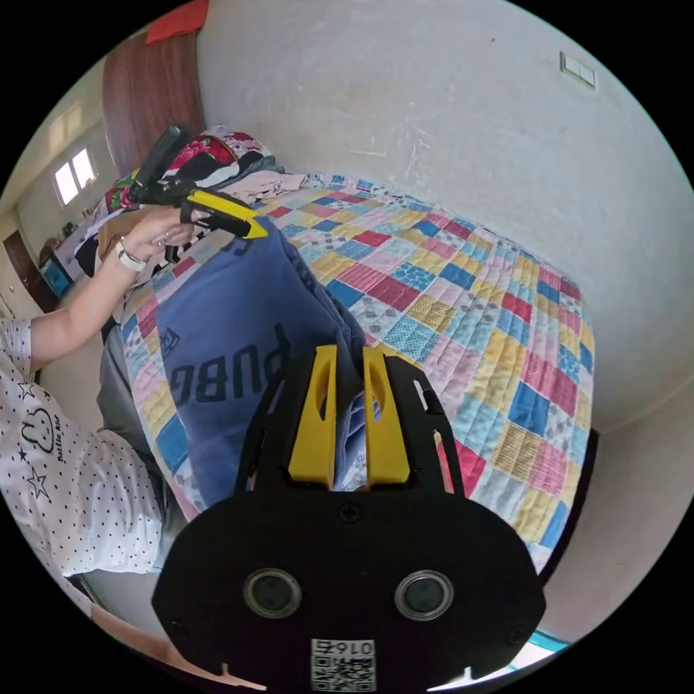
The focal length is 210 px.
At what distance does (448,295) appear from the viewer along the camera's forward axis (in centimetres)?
38.2

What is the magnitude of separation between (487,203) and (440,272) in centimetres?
37.9

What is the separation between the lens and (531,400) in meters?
0.253

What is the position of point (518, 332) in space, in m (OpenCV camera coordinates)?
(0.325, -0.028, 0.323)

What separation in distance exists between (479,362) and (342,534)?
33.3 cm

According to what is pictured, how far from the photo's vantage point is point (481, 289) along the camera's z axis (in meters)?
0.394

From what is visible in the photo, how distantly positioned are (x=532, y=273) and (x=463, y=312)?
0.333 m

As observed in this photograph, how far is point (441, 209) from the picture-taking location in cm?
57.5

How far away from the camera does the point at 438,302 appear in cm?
37.1

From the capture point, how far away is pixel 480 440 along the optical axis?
23.4 centimetres

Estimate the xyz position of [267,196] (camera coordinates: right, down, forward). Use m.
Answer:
(-0.330, -0.621, 0.712)

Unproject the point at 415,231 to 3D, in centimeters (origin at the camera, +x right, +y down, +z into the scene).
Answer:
(18.3, -30.9, 50.4)

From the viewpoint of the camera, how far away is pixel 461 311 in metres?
0.357

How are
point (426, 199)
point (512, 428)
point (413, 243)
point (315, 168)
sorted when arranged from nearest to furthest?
point (512, 428)
point (413, 243)
point (426, 199)
point (315, 168)

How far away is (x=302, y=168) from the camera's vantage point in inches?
32.53

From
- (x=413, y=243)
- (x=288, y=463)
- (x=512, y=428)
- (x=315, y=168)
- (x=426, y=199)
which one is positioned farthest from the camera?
(x=315, y=168)

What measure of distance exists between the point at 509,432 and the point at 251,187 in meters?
1.079

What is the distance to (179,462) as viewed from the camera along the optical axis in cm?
21.6

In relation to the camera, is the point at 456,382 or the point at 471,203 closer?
the point at 456,382

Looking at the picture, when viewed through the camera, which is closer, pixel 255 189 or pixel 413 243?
pixel 413 243

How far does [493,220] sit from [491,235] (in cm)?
6.8

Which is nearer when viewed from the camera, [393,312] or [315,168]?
[393,312]

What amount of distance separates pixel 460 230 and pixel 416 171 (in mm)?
280
